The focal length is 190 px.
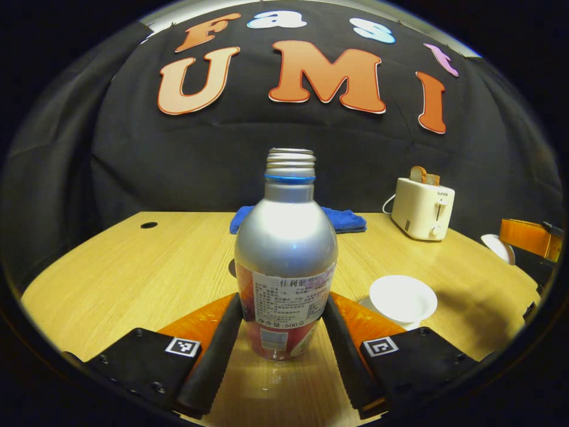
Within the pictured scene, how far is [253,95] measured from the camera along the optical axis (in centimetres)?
45.8

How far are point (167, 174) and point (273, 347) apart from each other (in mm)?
619

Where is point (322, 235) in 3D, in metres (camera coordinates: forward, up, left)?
(0.100, -0.014, -0.021)

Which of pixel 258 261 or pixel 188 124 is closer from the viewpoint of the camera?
pixel 258 261

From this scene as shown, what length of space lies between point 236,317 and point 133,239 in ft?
1.430

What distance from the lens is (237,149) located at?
522 mm

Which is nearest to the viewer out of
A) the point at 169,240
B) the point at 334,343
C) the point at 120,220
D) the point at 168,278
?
the point at 334,343

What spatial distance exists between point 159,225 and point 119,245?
152 millimetres

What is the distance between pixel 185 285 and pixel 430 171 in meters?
0.807

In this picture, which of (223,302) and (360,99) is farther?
(360,99)

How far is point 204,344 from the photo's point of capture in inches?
2.80

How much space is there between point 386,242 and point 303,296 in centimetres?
38.8

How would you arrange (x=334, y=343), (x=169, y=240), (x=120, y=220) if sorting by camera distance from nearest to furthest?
(x=334, y=343) → (x=169, y=240) → (x=120, y=220)

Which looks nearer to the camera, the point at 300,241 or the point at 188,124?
the point at 300,241

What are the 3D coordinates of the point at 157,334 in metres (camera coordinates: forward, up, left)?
(0.063, -0.073, 0.066)

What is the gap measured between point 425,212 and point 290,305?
498 millimetres

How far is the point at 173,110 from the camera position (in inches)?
17.53

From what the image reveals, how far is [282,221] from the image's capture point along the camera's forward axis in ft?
0.319

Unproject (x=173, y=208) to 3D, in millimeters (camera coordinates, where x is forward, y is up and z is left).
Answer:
(578, 22, 382)

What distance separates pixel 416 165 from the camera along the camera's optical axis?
546 millimetres

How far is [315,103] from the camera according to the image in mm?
480

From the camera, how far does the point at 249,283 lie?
102 millimetres

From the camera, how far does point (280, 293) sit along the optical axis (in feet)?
0.314
